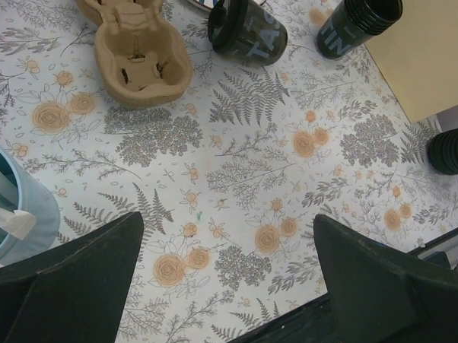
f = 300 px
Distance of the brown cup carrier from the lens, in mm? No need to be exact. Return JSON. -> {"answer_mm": 396}
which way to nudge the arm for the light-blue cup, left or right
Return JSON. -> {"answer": "left"}
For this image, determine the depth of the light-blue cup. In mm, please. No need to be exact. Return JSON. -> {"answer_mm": 251}
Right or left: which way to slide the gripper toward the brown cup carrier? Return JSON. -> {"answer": "left"}
